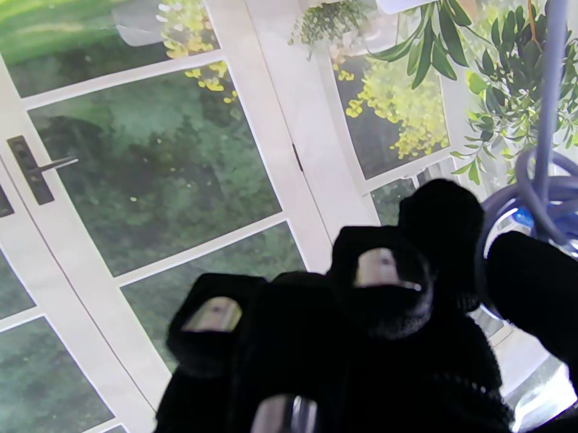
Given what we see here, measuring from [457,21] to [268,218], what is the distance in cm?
42.1

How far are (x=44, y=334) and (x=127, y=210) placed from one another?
0.170 m

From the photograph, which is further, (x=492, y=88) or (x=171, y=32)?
(x=492, y=88)

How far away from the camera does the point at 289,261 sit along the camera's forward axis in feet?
1.543

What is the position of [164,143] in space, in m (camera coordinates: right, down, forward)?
(-0.143, -0.086, 0.407)

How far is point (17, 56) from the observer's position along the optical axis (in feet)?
1.204

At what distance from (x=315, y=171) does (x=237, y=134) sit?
11.4cm

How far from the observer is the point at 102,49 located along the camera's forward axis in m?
0.378

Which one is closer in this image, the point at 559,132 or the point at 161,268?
the point at 161,268

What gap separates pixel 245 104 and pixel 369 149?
0.187 meters

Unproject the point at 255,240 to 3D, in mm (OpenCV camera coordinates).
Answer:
(-43, 32, 454)

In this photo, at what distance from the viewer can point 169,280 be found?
1.432 ft

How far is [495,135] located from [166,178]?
0.531m

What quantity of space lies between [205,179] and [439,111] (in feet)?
1.215

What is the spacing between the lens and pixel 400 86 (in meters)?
0.473

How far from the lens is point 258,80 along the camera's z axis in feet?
1.379

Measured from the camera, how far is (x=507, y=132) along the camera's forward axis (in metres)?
0.541

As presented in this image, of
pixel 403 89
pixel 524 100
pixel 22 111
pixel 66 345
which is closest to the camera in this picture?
pixel 22 111

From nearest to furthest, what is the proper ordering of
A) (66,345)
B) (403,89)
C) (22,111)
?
1. (22,111)
2. (66,345)
3. (403,89)

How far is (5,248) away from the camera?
0.394 m

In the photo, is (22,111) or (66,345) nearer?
(22,111)

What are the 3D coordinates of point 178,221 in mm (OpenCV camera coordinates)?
(-133, 6, 426)

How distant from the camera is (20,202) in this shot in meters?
0.389
